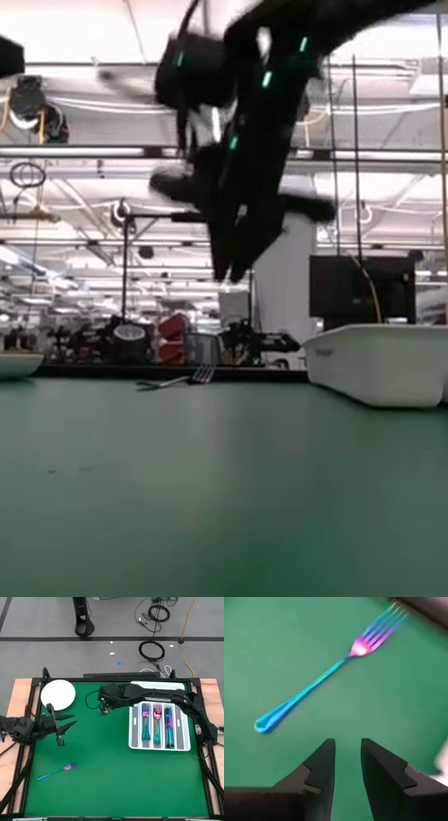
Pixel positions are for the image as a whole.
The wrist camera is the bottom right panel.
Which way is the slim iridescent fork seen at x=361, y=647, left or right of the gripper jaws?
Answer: right
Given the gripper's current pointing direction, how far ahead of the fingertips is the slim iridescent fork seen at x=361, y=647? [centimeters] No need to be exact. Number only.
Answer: 14
